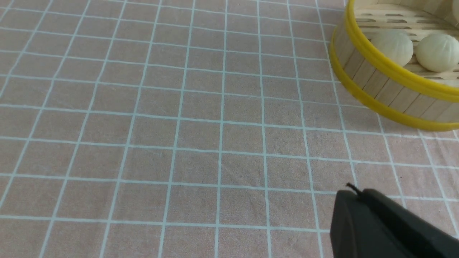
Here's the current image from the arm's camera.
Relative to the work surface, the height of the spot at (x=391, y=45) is 6.1 centimetres.
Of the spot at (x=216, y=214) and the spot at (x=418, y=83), the spot at (x=216, y=214) is lower.
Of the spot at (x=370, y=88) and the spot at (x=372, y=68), the spot at (x=370, y=88) is lower.
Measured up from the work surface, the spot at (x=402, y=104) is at 2.7 centimetres.
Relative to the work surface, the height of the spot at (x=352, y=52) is 4.3 centimetres.
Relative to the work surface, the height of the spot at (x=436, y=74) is 2.6 centimetres.
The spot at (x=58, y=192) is 0.0 centimetres above the work surface.
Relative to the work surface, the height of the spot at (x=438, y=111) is 3.2 centimetres.
